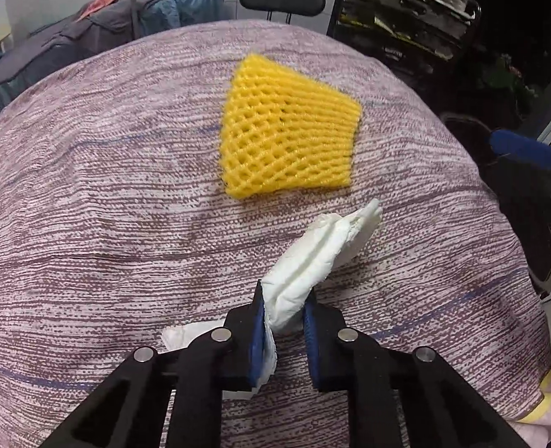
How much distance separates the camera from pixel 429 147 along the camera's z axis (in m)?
0.159

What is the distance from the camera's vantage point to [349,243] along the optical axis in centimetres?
11.2

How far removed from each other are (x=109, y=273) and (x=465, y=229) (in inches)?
8.47

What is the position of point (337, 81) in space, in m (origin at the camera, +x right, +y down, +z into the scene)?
(0.049, -0.116, 0.179)

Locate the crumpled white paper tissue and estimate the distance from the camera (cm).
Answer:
(318,253), 11.0 cm

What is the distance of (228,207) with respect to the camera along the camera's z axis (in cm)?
16.5

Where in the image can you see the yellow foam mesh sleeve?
(289, 138)

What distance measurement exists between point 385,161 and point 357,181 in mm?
25

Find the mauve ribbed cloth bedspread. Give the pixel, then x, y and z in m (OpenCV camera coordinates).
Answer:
(98, 214), at (-0.108, -0.006, 0.129)

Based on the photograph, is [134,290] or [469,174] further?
[469,174]

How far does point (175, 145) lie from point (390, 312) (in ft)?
0.556

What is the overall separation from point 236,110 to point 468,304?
172 mm

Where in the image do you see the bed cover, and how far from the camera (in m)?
[77,214], 0.124 m

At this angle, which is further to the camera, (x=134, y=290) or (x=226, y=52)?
(x=226, y=52)

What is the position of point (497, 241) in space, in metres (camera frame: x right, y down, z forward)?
(0.148, 0.012, 0.122)

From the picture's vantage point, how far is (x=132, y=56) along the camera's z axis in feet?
0.662

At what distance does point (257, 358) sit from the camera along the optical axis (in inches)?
2.89

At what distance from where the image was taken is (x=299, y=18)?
28.78 inches

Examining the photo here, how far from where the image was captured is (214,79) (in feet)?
0.584

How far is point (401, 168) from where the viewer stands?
15.4 cm

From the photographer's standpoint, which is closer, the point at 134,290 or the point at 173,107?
the point at 134,290
